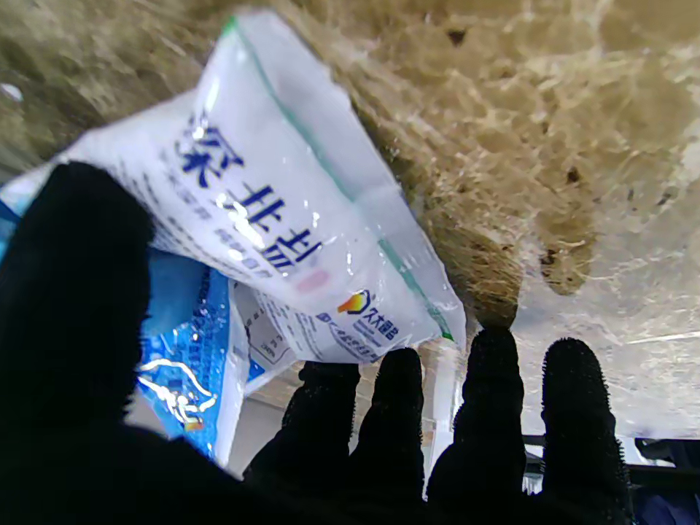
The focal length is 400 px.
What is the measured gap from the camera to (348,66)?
7.8cm

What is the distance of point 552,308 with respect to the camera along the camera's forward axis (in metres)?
0.142

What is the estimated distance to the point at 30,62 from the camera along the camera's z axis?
92 millimetres

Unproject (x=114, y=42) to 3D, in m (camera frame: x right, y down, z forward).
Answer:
(-0.049, -0.046, 0.084)

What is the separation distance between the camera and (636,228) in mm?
100

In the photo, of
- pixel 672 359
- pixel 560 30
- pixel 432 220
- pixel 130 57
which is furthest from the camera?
pixel 672 359

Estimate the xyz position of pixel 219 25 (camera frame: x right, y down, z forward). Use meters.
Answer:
(-0.025, -0.045, 0.076)

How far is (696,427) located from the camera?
0.740ft

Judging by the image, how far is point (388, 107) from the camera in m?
0.084

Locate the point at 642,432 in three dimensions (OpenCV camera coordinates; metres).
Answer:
(0.188, 0.110, 0.251)

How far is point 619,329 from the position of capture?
0.146 metres

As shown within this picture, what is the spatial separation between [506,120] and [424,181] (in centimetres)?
2.5

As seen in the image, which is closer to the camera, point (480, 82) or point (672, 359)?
point (480, 82)

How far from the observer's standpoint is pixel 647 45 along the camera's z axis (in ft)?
0.211

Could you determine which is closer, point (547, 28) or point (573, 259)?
point (547, 28)

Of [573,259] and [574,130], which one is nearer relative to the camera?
[574,130]

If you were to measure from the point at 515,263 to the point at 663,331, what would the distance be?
0.223ft

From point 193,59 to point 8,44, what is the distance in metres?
0.045

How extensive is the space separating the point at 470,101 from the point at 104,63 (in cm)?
8.0

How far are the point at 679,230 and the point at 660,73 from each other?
47mm

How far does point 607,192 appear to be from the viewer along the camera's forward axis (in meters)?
0.092

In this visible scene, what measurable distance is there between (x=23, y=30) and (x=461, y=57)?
0.092 m

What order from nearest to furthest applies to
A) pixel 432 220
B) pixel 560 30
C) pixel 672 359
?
pixel 560 30
pixel 432 220
pixel 672 359
